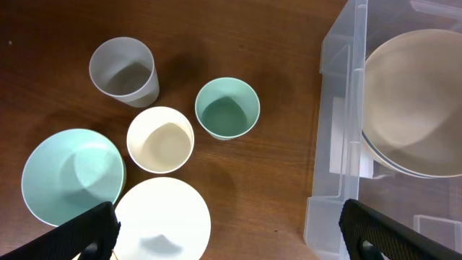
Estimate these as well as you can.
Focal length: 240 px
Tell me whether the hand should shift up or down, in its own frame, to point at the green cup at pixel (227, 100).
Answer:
down
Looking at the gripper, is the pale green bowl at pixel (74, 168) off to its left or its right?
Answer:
left
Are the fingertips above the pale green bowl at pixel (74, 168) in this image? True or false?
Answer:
False.
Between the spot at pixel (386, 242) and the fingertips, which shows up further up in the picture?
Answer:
The fingertips.
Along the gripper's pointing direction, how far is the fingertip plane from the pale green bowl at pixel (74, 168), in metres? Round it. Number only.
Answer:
0.20
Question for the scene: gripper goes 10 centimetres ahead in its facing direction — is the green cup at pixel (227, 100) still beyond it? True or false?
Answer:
True.
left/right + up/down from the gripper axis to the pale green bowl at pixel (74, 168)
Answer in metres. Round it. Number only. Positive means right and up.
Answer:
(-0.22, -0.12)
